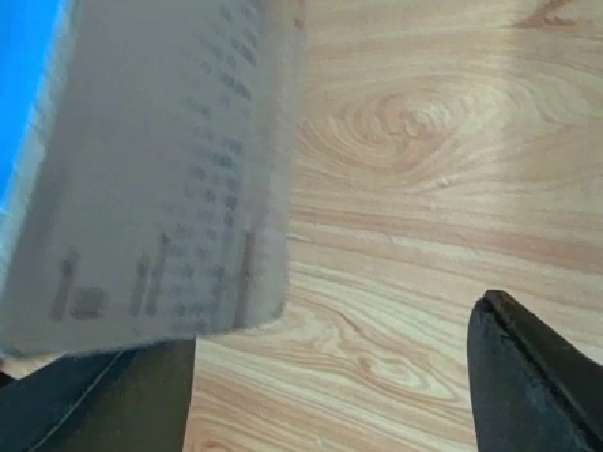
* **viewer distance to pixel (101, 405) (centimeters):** 9.8
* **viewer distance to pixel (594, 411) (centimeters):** 9.3
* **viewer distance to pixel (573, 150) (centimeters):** 27.0
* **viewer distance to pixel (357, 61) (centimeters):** 34.6
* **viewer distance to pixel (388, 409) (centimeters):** 32.3
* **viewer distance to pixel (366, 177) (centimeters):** 33.9
